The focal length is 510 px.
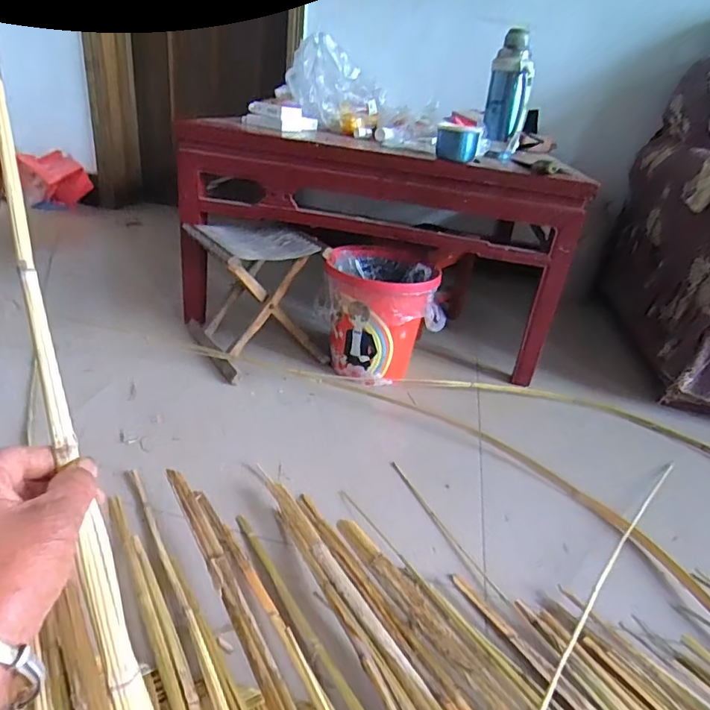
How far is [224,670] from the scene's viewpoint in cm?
58.3

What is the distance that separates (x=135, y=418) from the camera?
1.01 metres

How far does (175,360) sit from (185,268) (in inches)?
12.65

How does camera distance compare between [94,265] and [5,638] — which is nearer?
[5,638]

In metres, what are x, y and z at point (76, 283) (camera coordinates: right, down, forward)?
(-0.951, -0.246, 1.739)

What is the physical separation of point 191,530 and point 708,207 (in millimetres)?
1406

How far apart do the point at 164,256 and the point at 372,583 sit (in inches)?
65.73

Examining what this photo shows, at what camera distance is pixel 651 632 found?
28.73 inches

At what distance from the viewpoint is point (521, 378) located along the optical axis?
1.29m

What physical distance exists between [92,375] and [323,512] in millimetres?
658

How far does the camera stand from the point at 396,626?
665 millimetres

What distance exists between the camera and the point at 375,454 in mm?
978

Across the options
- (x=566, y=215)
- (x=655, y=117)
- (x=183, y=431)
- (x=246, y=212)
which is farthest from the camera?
(x=655, y=117)

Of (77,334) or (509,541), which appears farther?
(77,334)

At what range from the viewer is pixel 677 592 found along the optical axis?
2.610 ft

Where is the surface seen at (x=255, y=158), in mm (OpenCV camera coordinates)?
(-249, -492, 1276)

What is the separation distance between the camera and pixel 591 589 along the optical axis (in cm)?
75.8

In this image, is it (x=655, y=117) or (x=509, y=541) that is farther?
(x=655, y=117)

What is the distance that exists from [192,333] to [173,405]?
13.88 inches

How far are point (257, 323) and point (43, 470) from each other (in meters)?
0.95

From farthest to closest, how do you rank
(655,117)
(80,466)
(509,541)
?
(655,117), (509,541), (80,466)

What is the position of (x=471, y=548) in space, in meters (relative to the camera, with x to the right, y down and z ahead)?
(0.190, 0.315, 0.828)

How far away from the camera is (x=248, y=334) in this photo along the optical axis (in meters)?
1.24
